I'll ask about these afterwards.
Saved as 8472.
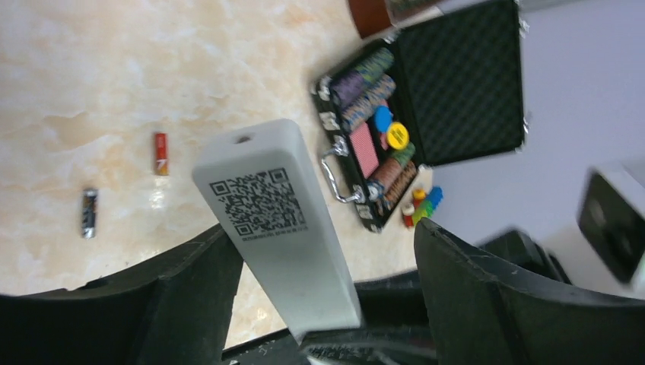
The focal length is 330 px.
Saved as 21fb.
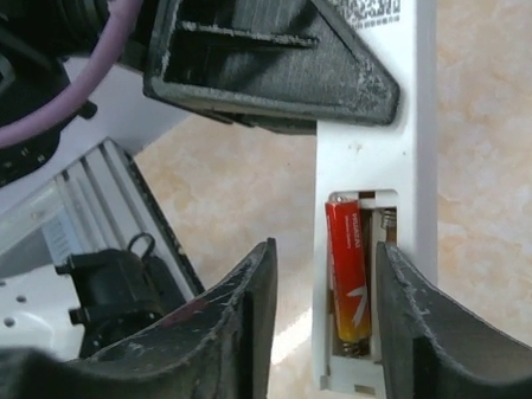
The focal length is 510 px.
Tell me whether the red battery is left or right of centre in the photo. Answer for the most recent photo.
Right.
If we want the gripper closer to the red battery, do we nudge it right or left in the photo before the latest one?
Left.
